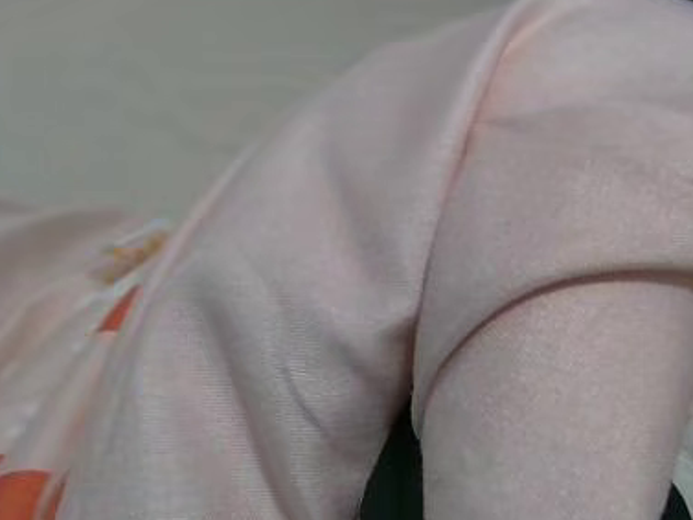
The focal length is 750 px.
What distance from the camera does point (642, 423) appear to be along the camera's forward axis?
0.063 m

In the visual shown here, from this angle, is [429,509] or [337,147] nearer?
[429,509]

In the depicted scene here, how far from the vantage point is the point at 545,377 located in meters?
0.065

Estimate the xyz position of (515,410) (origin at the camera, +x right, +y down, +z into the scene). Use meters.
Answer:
(0.015, 0.013, 0.065)

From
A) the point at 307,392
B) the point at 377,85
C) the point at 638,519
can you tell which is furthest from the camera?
the point at 377,85

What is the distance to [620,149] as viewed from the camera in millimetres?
79

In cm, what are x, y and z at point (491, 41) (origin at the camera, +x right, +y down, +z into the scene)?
(2.1, -3.2, 10.7)

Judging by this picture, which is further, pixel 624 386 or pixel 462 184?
pixel 462 184

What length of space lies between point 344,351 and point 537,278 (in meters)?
0.026

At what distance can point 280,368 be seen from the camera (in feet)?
0.283

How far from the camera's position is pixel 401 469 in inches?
3.19

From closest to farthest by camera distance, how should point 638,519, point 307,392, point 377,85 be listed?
1. point 638,519
2. point 307,392
3. point 377,85

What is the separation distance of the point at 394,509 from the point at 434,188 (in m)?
0.038

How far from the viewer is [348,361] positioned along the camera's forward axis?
0.084 metres

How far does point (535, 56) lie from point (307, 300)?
0.168 feet

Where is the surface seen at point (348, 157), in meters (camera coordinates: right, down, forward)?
(0.000, -0.015, 0.108)

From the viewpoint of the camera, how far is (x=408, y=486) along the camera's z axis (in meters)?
0.079

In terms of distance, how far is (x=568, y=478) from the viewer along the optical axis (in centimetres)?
6.2

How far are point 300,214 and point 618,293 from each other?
0.048 m

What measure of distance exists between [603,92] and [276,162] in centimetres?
4.8

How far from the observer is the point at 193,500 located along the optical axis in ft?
0.273

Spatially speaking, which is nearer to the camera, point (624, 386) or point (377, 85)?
point (624, 386)
